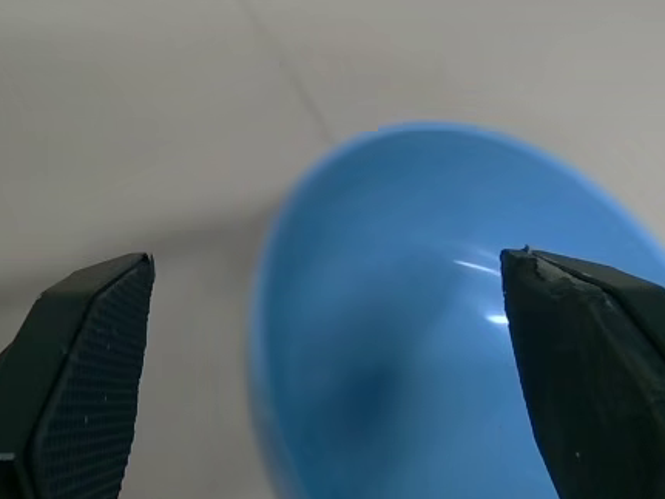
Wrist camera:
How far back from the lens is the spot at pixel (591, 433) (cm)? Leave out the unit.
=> 8
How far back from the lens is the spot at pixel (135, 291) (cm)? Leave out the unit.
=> 9
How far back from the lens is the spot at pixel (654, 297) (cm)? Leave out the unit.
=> 8
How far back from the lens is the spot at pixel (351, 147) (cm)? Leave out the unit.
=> 18
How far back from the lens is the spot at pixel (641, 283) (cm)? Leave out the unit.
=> 8
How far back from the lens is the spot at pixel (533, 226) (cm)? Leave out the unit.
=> 20
